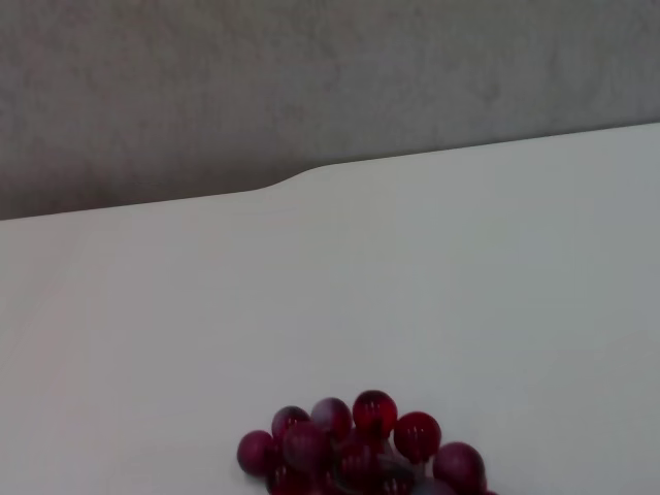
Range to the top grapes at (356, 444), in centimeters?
26.0 centimeters
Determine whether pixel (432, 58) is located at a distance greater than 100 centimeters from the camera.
No
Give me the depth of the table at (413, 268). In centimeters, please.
38.7 centimeters
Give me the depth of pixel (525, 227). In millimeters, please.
403 millimeters
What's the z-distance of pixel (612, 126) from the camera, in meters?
0.470 meters
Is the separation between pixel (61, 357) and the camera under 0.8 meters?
Yes
